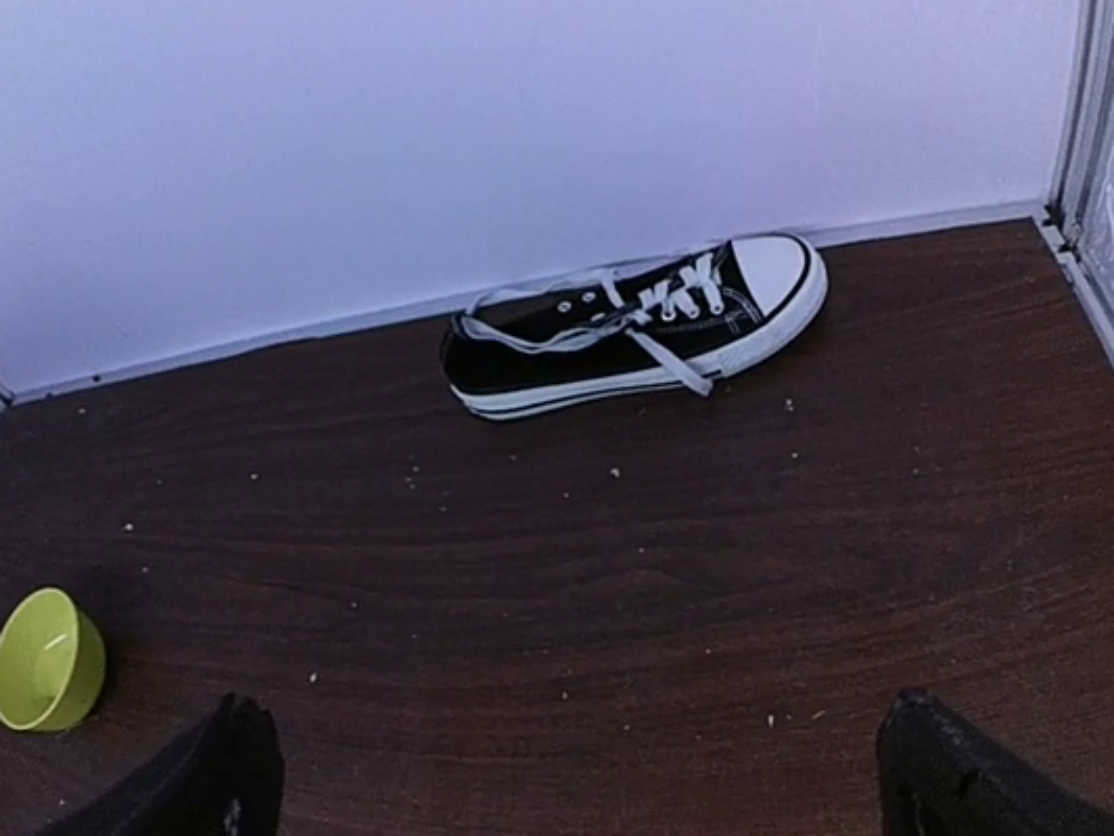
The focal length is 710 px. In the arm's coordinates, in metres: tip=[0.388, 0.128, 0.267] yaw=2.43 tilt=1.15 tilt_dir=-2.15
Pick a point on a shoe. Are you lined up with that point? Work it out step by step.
Shoe: pixel (705, 316)
Spot straight below the gripper: (727, 831)
Error right in the picture: about 0.024 m (measured parallel to the ground, though from here the point appears left of the landing spot)
Error up in the picture: about 0.286 m
Picture right, in the arm's axes = (cos(yaw), sin(yaw)) = (cos(2.43), sin(2.43)) = (-0.757, 0.653)
Picture up, in the arm's axes = (-sin(yaw), cos(yaw)) = (-0.653, -0.757)
Move = error right * picture right + error up * picture up = 0.024 * (-0.757, 0.653) + 0.286 * (-0.653, -0.757) = (-0.205, -0.201) m
Goal = tip + move = (0.388, 0.128) + (-0.205, -0.201) = (0.183, -0.073) m
Distance to move = sqrt((-0.205)^2 + (-0.201)^2) = 0.287 m
Lined up (within 0.02 m)? 0.287 >= 0.02, so no
